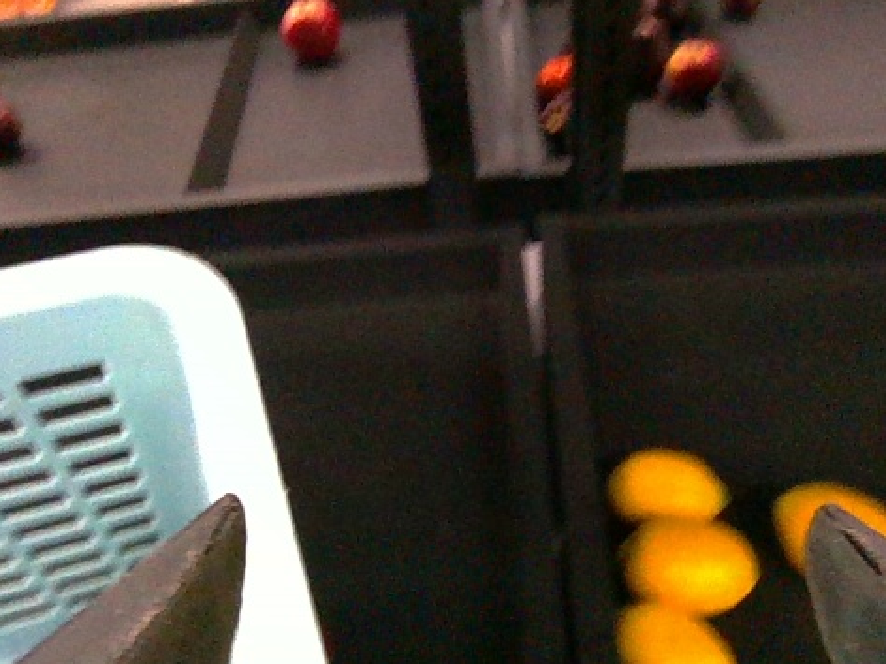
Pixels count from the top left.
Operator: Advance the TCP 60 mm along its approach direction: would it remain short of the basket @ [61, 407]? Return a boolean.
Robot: true
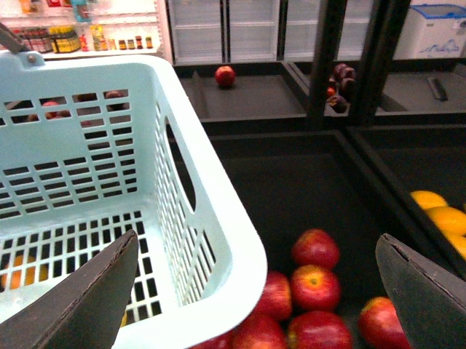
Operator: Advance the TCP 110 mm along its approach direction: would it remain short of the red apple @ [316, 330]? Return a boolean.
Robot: true
